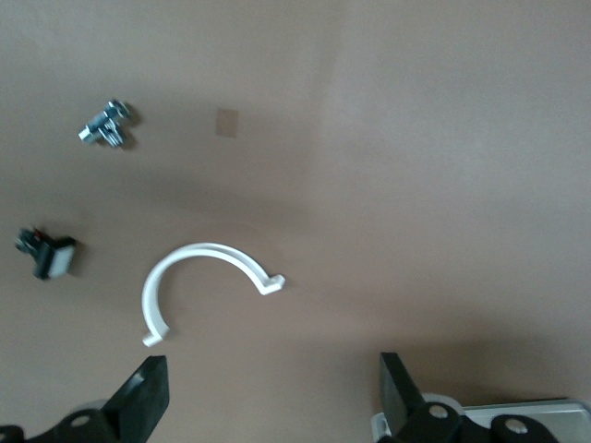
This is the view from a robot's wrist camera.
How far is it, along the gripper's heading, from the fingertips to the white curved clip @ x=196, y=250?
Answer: around 0.263 m
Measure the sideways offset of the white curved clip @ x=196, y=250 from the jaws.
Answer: left by 0.112 m
